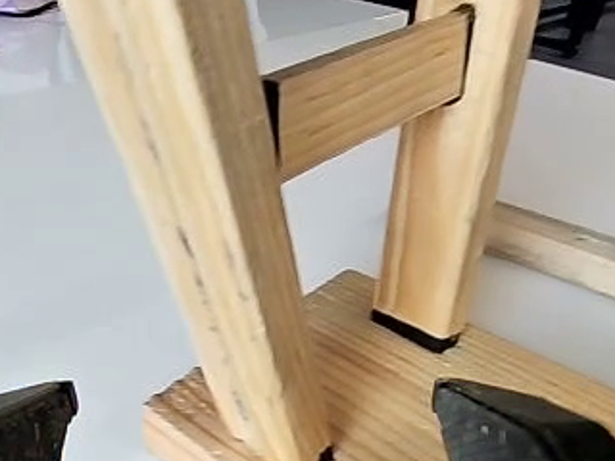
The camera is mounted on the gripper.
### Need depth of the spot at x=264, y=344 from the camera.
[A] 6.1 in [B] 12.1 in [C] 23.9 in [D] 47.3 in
A

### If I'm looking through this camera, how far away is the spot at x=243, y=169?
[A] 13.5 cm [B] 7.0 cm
A

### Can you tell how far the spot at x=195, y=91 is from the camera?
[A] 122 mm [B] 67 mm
A

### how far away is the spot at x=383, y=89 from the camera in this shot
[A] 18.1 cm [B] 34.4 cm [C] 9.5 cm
A

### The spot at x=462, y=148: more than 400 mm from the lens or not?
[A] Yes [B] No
B

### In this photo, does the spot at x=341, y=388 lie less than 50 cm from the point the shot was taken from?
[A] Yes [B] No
A

